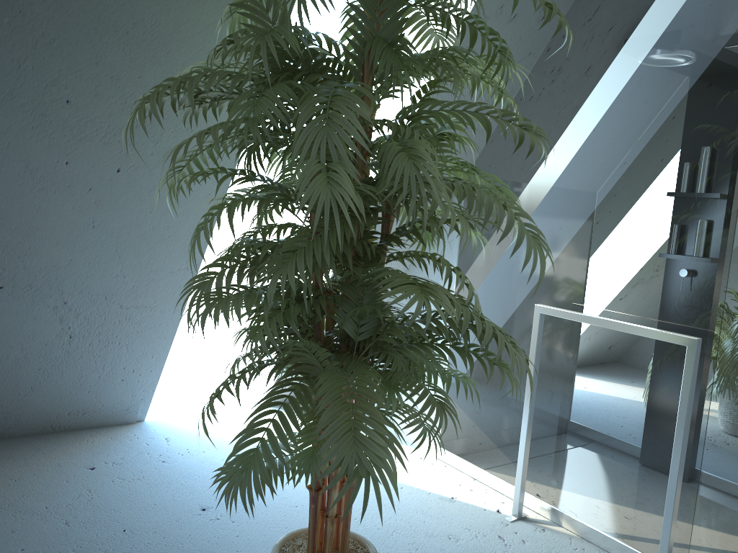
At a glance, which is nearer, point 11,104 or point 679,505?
point 11,104

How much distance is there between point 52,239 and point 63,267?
15 cm

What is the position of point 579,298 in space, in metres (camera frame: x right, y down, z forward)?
(0.80, 0.08, 2.45)

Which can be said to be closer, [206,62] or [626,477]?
[206,62]

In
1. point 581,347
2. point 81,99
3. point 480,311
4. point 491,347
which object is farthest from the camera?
point 491,347

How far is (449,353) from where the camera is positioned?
56.6 inches

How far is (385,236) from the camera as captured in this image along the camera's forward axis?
1592 millimetres

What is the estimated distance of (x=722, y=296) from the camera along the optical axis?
6.61 ft

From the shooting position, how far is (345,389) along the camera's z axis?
51.5 inches

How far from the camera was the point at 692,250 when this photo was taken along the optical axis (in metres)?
2.09

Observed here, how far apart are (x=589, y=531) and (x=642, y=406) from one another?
0.55 m

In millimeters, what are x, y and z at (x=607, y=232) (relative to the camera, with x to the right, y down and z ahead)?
(877, -160, 2346)

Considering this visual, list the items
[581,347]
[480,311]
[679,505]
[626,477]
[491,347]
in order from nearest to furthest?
[480,311], [679,505], [626,477], [581,347], [491,347]

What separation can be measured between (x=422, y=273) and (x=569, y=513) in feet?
4.20

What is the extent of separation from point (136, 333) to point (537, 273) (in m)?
1.72

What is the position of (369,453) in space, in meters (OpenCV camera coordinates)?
(0.00, 0.33, 1.18)

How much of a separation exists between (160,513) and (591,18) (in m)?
2.45

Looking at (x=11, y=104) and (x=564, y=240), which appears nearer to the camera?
(x=11, y=104)

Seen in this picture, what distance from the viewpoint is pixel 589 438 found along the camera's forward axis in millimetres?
2406

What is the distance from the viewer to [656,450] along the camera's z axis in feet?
7.18

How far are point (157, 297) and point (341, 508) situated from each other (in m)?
1.37

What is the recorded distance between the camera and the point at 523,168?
2671 millimetres

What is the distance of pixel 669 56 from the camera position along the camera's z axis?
2.16m
